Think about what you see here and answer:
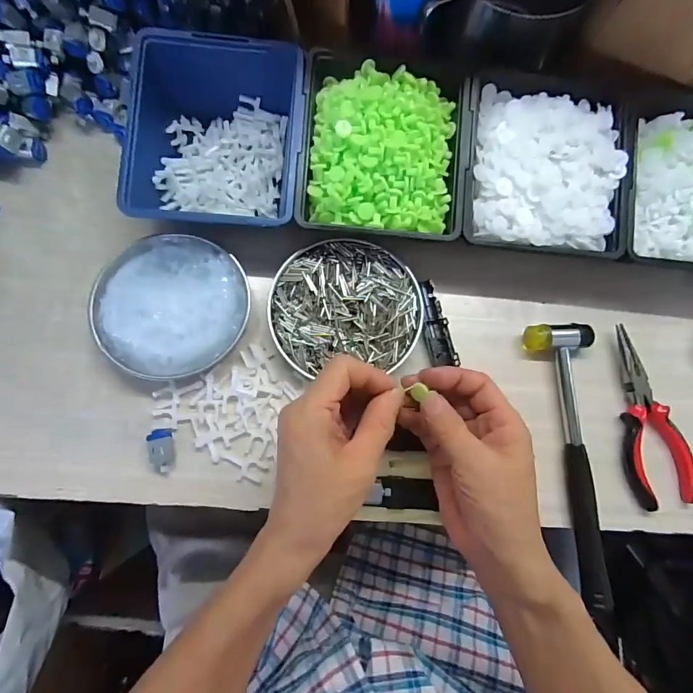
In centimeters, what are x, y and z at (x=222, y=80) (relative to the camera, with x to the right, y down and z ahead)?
(-12.9, -27.7, 42.3)

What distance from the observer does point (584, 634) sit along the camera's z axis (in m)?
0.254

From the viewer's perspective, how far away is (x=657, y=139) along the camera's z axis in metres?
0.377

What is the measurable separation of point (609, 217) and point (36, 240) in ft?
1.727

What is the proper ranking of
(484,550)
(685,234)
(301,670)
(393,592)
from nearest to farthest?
(484,550) < (301,670) < (685,234) < (393,592)

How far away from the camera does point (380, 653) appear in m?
0.328

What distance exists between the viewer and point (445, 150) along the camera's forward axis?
0.357 metres

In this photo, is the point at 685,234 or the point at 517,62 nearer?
the point at 685,234

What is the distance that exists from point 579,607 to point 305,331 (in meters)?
0.273

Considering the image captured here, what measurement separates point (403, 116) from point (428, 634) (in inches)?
18.53

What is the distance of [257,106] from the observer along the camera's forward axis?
0.399 meters

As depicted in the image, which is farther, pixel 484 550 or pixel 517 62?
pixel 517 62

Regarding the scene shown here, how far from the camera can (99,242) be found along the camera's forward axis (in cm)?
38.8

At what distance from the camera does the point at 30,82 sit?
37.5 cm

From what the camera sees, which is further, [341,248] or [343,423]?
[341,248]

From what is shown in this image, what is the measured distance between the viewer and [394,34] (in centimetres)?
41.4

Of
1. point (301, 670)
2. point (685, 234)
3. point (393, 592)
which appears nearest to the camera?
point (301, 670)

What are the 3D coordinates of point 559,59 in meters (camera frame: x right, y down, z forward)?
(0.215, -0.288, 0.409)

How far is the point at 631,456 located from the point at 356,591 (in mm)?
301

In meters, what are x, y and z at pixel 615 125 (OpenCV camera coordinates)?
(0.244, -0.200, 0.369)

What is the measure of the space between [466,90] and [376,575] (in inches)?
19.07

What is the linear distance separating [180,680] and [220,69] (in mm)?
516

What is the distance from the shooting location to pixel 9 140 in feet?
1.215
